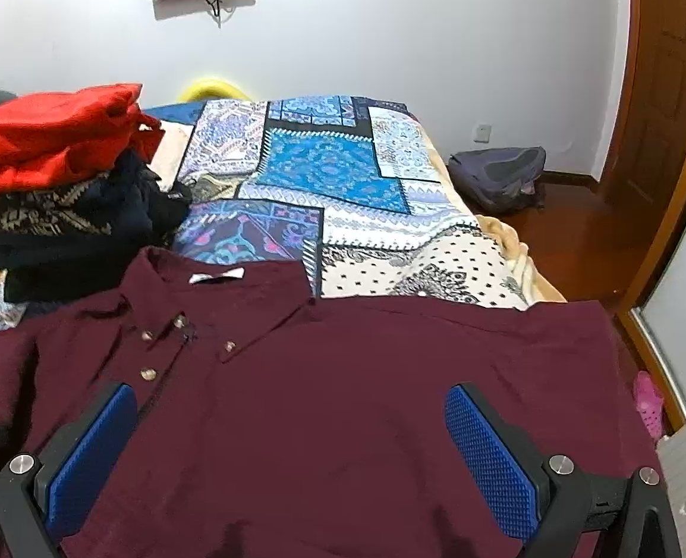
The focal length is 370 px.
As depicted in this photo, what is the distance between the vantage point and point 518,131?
1.622m

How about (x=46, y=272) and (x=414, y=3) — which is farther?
(x=414, y=3)

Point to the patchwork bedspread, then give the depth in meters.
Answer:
(359, 200), 0.571 meters

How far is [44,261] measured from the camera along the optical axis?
0.336m

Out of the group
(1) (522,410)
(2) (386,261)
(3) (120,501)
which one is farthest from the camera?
(2) (386,261)

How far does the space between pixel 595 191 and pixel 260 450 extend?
2.313 metres

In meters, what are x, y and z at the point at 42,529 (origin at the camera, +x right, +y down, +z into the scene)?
(-0.053, 0.047, 0.038)

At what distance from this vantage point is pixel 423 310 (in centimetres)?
32.2

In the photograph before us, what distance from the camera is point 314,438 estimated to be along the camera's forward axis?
22.4 centimetres

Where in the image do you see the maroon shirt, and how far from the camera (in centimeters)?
(299, 426), 23.3 centimeters

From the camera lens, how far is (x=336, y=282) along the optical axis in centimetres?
41.6

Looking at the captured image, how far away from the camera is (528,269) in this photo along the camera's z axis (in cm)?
41.7

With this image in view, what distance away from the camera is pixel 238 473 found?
20.1 cm

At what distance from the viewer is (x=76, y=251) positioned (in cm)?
34.9

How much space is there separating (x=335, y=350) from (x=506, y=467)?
223 mm

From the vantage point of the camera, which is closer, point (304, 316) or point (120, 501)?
point (120, 501)

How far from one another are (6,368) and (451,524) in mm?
387

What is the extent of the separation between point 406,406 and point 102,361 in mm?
268

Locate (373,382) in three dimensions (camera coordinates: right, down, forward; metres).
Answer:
(0.023, 0.074, 0.256)
